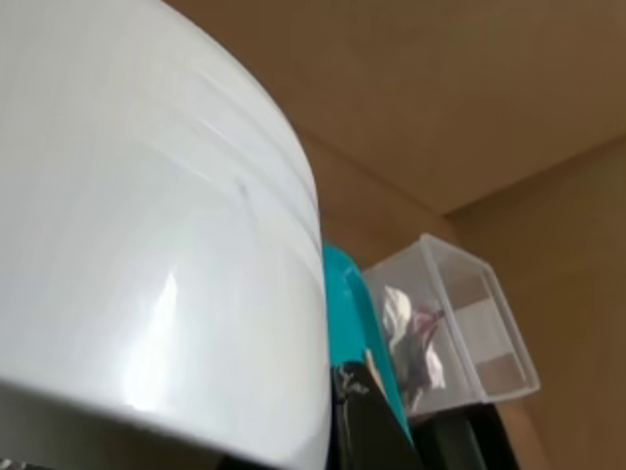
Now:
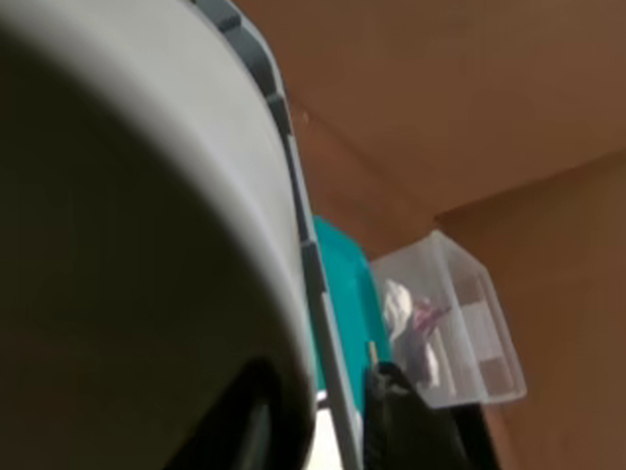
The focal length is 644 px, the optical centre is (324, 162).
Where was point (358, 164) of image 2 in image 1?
[350, 173]
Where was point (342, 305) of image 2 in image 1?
[335, 316]
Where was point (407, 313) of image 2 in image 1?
[407, 317]
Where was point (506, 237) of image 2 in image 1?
[516, 231]
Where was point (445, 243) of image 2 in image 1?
[438, 247]
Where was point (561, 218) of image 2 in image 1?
[570, 206]
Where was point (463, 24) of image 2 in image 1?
[432, 27]
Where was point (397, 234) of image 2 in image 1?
[398, 238]
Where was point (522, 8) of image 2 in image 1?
[490, 5]
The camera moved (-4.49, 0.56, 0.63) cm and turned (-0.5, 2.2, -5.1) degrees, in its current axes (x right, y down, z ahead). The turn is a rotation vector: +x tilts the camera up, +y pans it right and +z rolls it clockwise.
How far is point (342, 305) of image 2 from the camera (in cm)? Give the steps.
Match in image 1: (335, 316)
Lens distortion: small
Corrected for the turn = (335, 316) rotated by (0.5, -2.2, 5.1) degrees = (297, 309)
Parallax in x = 297 - 342 = -45 px
Pixels from centre = 297 - 324 = -27 px
Depth = (focal length · move right - pixels from centre · move ahead) / parallax = (644 · (-4.49) - (-27) · 0.63) / (-45) = (-2891.56 - (-17.01)) / (-45) = -2874.55 / (-45) = 63.9 cm
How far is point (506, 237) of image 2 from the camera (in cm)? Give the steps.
Match in image 1: (516, 231)
Lens distortion: small
Corrected for the turn = (516, 231) rotated by (0.5, -2.2, 5.1) degrees = (483, 240)
Parallax in x = 483 - 506 = -23 px
Pixels from centre = 483 - 324 = 159 px
Depth = (focal length · move right - pixels from centre · move ahead) / parallax = (644 · (-4.49) - 159 · 0.63) / (-23) = (-2891.56 - 100.17) / (-23) = -2991.73 / (-23) = 130.1 cm
